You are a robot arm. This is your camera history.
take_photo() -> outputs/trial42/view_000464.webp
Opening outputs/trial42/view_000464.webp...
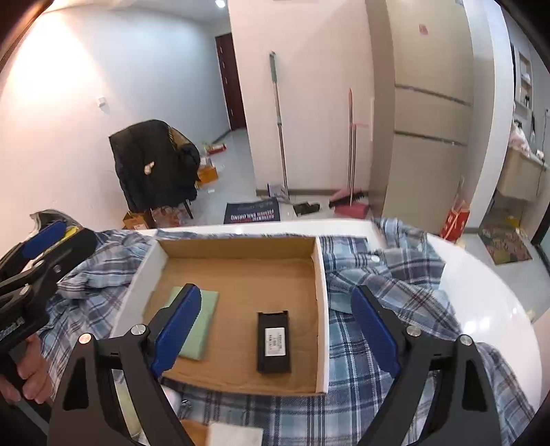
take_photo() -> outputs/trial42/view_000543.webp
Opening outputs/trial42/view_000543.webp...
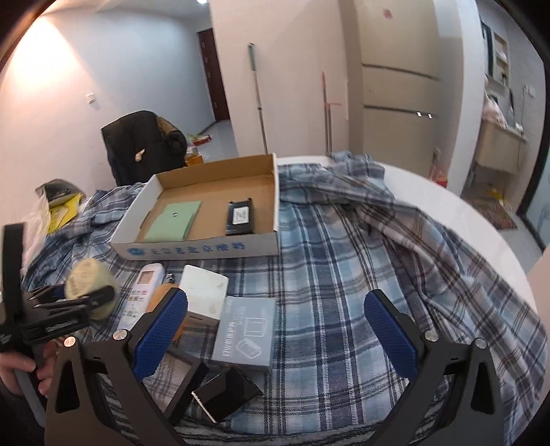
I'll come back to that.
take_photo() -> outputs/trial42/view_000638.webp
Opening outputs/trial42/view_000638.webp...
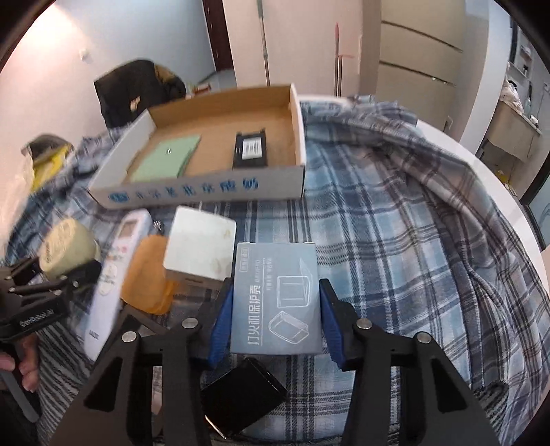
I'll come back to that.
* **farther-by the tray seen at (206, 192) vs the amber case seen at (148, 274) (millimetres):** 45
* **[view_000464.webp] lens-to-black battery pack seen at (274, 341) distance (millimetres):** 191
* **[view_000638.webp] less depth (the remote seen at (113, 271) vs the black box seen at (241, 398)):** black box
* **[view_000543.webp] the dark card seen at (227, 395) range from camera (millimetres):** 110
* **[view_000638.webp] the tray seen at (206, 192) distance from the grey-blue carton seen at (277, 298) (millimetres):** 116
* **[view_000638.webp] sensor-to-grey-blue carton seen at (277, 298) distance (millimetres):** 104
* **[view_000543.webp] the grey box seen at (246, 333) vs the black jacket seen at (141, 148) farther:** black jacket
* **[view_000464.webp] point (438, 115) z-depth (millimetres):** 713
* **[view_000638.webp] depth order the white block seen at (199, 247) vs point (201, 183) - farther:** point (201, 183)
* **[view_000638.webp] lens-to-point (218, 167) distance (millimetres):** 216
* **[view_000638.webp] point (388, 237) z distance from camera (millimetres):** 154
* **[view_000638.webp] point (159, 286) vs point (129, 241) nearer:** point (159, 286)
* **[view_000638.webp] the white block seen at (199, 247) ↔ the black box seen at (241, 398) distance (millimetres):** 93
